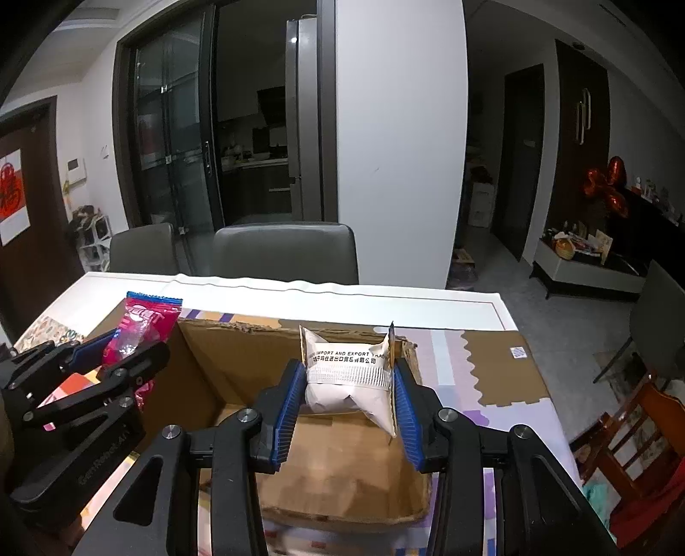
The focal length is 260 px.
Order the spot at (x=513, y=285) and the white snack pouch at (x=349, y=377) by distance to the camera: which is closest?
Answer:
white snack pouch at (x=349, y=377)
Depth estimate for the spot at (x=287, y=380), please. Use cm. Round it.
Answer:
10
the camera and the spot at (x=459, y=457) less than 9 centimeters apart? Reply YES or NO.
Answer:
YES
